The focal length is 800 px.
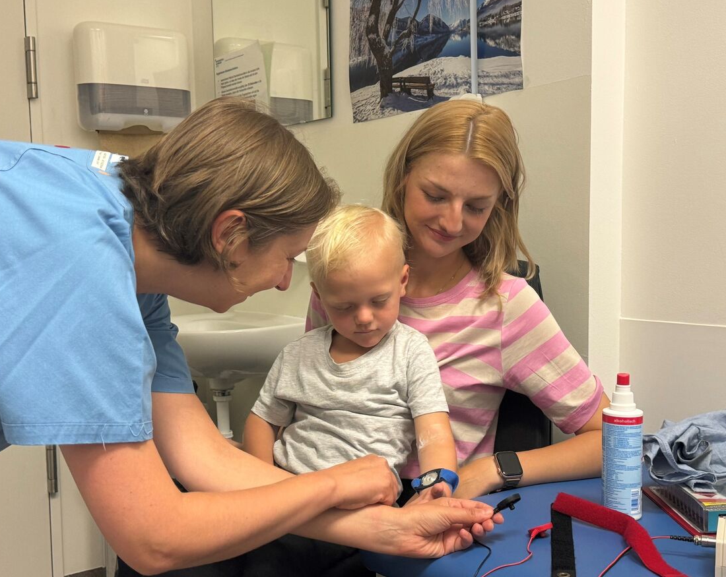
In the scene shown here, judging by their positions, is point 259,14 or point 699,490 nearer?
point 699,490

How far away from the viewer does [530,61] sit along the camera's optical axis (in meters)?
1.71

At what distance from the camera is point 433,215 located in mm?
1434

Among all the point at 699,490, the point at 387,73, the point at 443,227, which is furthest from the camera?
the point at 387,73

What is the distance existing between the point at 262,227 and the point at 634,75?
3.30 ft

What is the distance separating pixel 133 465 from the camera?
0.84 meters

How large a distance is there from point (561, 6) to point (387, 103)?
0.57 meters

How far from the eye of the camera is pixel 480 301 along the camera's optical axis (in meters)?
1.46

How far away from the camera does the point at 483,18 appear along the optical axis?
1.82 metres

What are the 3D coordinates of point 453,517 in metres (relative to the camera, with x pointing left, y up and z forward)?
(-0.12, -0.30, 1.03)

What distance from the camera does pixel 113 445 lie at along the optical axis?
834mm

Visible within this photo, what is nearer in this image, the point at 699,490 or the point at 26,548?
the point at 699,490

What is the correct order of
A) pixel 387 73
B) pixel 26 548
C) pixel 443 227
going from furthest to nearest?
1. pixel 26 548
2. pixel 387 73
3. pixel 443 227

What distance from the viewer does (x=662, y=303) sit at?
162 cm

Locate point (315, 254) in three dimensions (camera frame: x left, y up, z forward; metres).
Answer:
(0.08, 0.06, 1.36)

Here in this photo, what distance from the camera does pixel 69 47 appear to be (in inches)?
104

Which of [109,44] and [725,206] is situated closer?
[725,206]

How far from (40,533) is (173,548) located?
6.46 feet

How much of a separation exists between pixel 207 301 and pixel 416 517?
40 centimetres

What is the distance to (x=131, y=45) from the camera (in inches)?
102

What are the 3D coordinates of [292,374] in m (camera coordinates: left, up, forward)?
(0.13, -0.16, 1.43)

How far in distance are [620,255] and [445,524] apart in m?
0.87

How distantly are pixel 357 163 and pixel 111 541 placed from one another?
1530 mm
